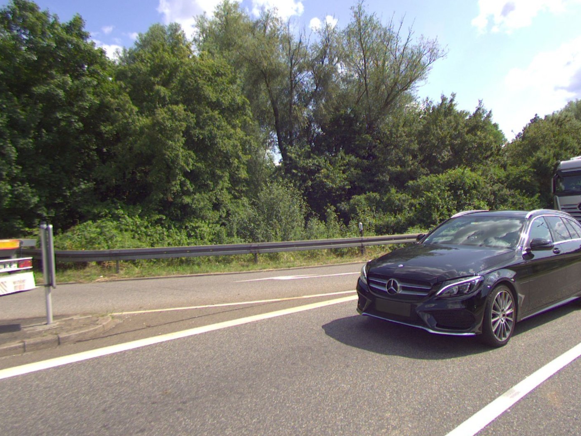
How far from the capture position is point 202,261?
43.1 ft

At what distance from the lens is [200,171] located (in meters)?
22.1

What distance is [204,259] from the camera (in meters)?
13.3

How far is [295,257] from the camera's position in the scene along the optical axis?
1440 cm

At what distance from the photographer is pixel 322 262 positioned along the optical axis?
13.2 meters

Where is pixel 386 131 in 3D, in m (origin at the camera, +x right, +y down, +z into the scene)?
(6.66, -5.76, 28.02)

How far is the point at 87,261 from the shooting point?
1201 centimetres

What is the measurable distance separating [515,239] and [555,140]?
28944mm

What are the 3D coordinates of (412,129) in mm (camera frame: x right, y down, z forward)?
(8651, -6035, 28735)

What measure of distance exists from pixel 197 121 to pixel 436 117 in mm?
16994

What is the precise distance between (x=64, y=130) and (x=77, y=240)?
7267 millimetres

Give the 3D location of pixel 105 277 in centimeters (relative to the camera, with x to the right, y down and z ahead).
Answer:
(-513, 158, 1168)

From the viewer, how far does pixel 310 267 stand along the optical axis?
12.8 meters

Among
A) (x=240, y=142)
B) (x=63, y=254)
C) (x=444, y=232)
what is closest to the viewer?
(x=444, y=232)

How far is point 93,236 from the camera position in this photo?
12.2 meters

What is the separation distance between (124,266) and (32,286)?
8.90ft

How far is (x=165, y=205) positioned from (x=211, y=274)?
1042 cm

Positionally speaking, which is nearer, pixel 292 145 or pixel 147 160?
pixel 147 160

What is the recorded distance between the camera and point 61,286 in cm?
1072

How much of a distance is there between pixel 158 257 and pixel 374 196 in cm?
1603

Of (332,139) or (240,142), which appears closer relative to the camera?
(240,142)

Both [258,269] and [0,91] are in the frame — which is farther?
[0,91]

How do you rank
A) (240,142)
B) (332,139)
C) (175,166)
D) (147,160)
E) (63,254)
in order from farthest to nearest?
(332,139) → (240,142) → (147,160) → (175,166) → (63,254)
